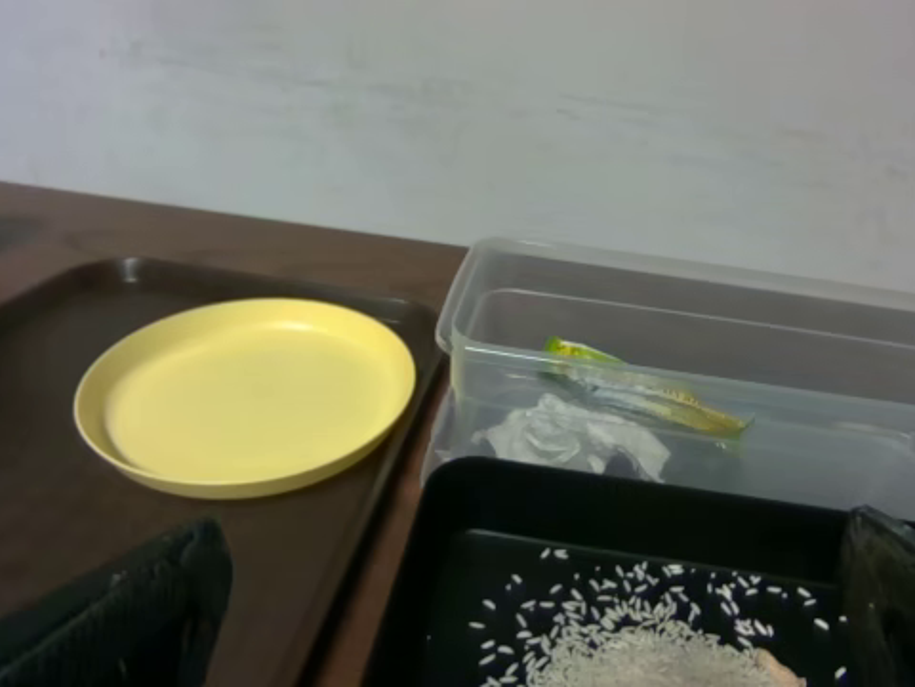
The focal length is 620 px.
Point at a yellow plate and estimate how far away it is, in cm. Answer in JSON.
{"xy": [248, 394], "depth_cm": 37.8}
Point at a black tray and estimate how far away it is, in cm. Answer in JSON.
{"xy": [33, 512], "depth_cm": 29.1}
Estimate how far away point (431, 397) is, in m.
0.40
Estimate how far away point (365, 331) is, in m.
0.43
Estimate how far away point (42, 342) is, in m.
0.41
